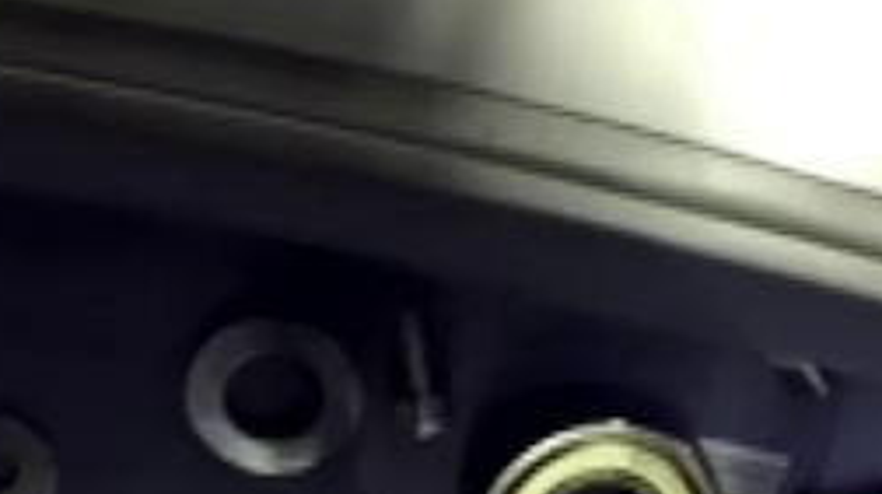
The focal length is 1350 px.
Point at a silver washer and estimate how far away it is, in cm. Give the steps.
Pixel: (260, 338)
Edge pixels: (187, 397), (362, 397)
Size in pixels = 362 - 187 = 175 px
Real size ≈ 2.3 cm
Depth = focal length · real size / size in pixels = 1350 · 2.3 / 175 = 17.7 cm
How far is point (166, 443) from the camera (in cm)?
18.5
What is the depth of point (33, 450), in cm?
18.2
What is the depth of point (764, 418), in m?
0.183
